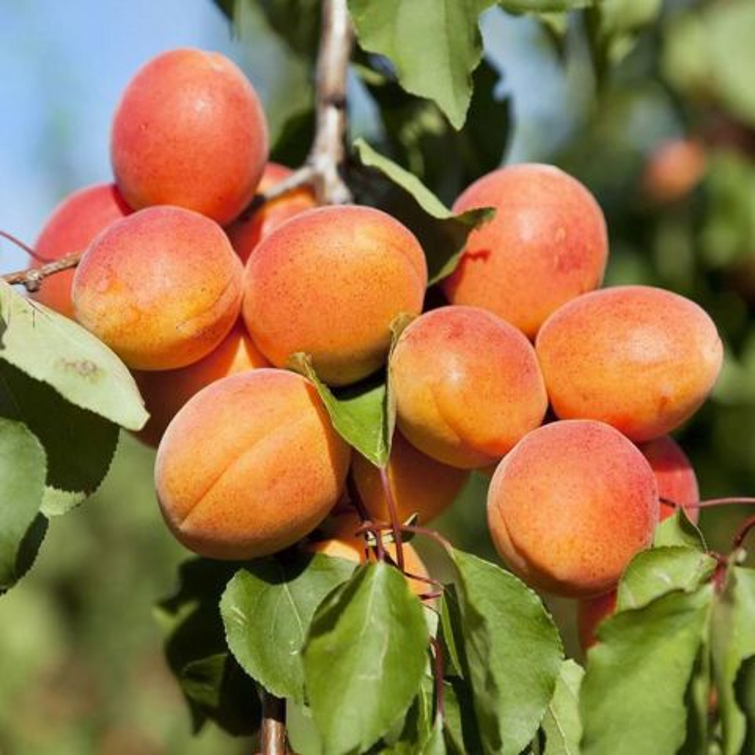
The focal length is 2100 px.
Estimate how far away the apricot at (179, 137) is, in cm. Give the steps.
Edges: (219, 54), (219, 224)
Actual size ≈ 4.5 cm
Size in pixels = 224 - 54 = 170 px
Distance from the camera = focal length * actual size / size in pixels = 2100 * 4.5 / 170 = 55.6 cm
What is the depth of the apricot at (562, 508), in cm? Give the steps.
Edges: (572, 419), (572, 597)
Actual size ≈ 4.2 cm
Size in pixels = 597 - 419 = 178 px
Distance from the camera = focal length * actual size / size in pixels = 2100 * 4.2 / 178 = 49.6 cm
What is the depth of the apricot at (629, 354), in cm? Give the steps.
Edges: (537, 356), (723, 356)
Actual size ≈ 4.6 cm
Size in pixels = 723 - 537 = 186 px
Distance from the camera = focal length * actual size / size in pixels = 2100 * 4.6 / 186 = 51.9 cm
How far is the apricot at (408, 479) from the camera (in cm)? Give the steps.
Edges: (352, 476), (468, 476)
Actual size ≈ 2.9 cm
Size in pixels = 468 - 352 = 116 px
Distance from the camera = focal length * actual size / size in pixels = 2100 * 2.9 / 116 = 52.5 cm
